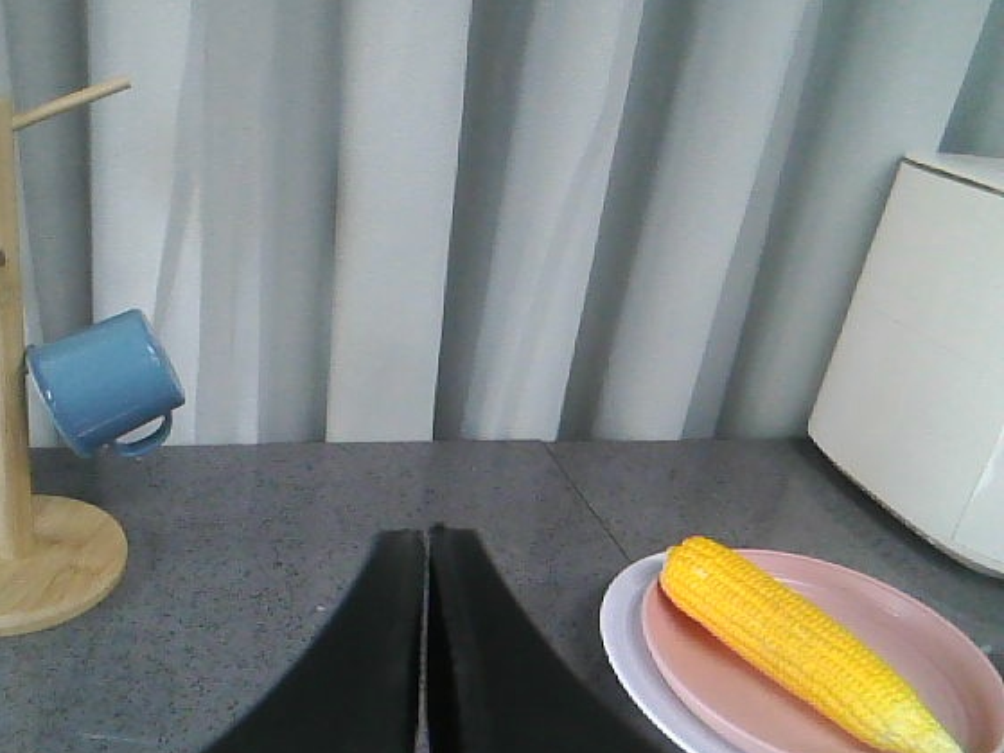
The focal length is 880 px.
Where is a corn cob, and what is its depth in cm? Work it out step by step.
Location: (755, 615)
Edges: (792, 691), (839, 626)
Size in the image = √((839 − 792)² + (691 − 626)²) = 80 px
Real size ≈ 4.6 cm
Depth = focal length × real size / size in the image = 880 × 4.6 / 80 = 50.6 cm
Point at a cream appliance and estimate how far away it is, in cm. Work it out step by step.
Location: (909, 401)
Edges: (906, 159), (906, 522)
Size in the image = 522 − 159 = 363 px
Real size ≈ 30.7 cm
Depth = focal length × real size / size in the image = 880 × 30.7 / 363 = 74.4 cm
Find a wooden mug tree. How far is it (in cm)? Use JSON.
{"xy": [24, 561], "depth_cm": 55.1}
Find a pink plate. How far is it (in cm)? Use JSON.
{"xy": [739, 701], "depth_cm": 50.6}
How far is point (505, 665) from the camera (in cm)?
8.0
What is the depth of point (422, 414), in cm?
76.7
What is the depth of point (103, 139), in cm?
60.7
